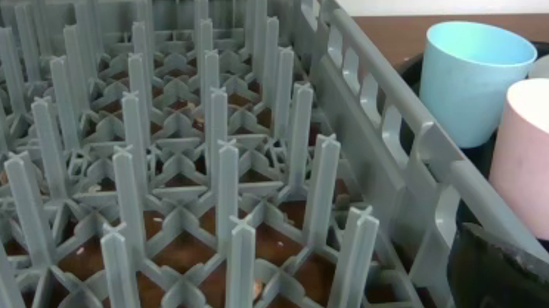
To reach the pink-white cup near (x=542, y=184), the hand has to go right.
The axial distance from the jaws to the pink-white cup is 0.167 m.
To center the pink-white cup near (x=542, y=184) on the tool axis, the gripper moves 0.200 m to the right and 0.114 m down.
